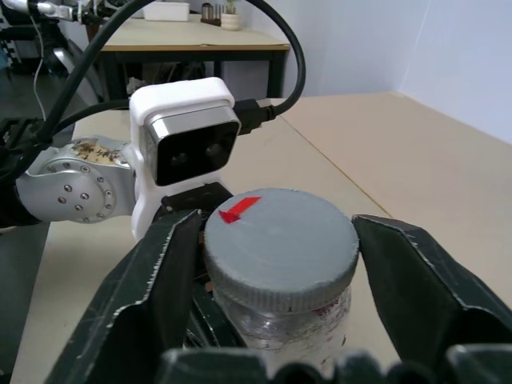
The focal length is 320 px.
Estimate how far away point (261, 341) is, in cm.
10.0
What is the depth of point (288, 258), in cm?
8.9
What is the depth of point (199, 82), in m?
0.149
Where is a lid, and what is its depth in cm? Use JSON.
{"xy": [280, 244], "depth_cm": 9.3}
